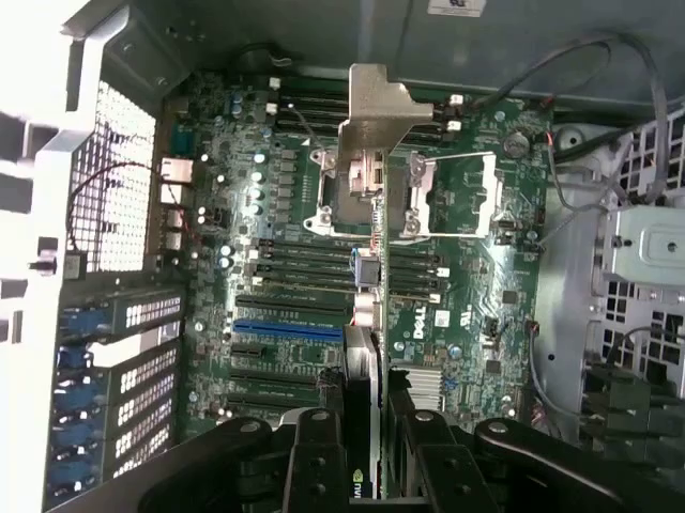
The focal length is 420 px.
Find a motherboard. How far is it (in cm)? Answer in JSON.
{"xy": [276, 234], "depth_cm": 34.6}
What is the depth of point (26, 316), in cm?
19.8
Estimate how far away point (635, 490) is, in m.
0.077
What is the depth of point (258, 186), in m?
0.345
